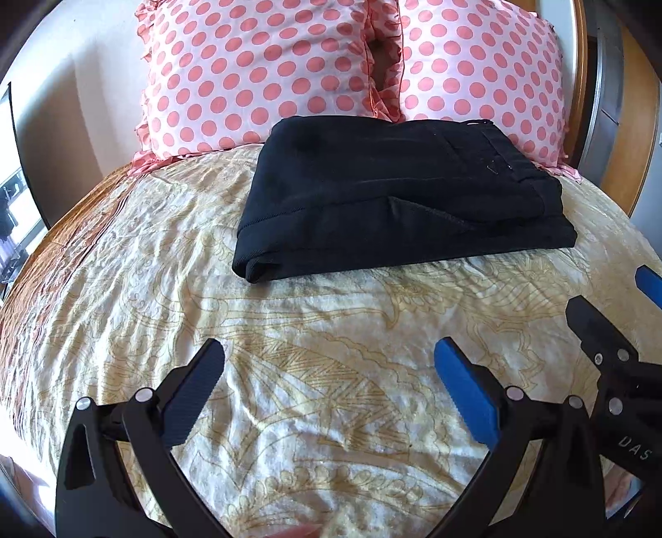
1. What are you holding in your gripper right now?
Nothing, the jaws are open and empty
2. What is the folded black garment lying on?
The patterned cream-gold bed cover
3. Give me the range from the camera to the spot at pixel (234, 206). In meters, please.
0.221
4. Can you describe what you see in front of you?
A folded black garment lies on a bed with a shiny, patterned cream-gold cover, in front of two pink polka-dot pillows with ruffled edges, and black gripper jaws with blue pads are in the foreground.
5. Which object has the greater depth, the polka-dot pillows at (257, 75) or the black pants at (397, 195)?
polka-dot pillows
